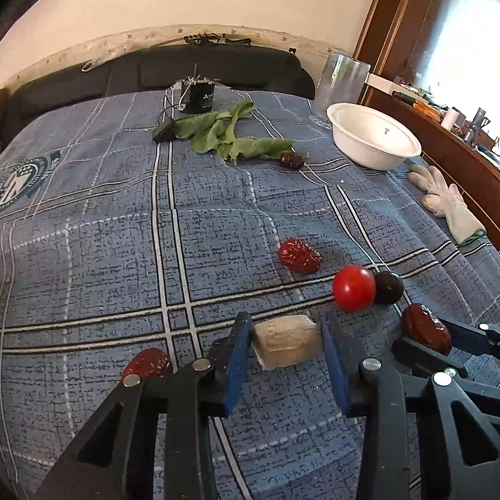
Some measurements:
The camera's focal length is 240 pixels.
To tow the dark round fruit at pixel (390, 286) farther from the wrinkled red date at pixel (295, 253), which way should the robot drag it, right or left?
right
Which side of the wrinkled red date is the inner side, facing the dark round fruit at pixel (390, 286), in the image, right or left?
right
